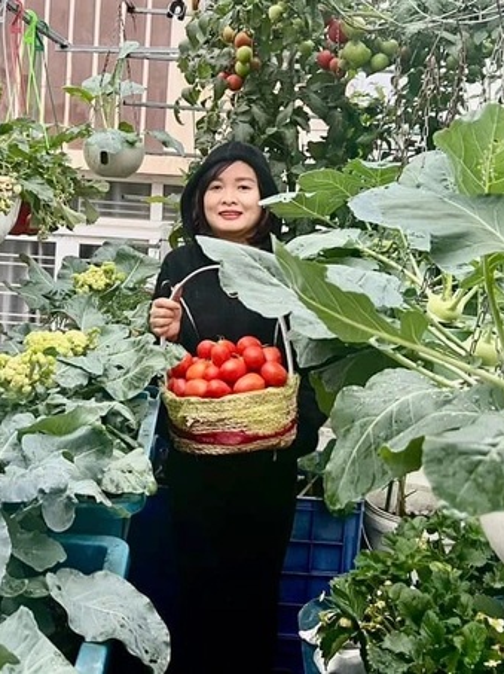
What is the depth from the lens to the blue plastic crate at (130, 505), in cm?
166.2
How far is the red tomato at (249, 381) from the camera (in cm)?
216.2
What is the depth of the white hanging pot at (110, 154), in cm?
359.4
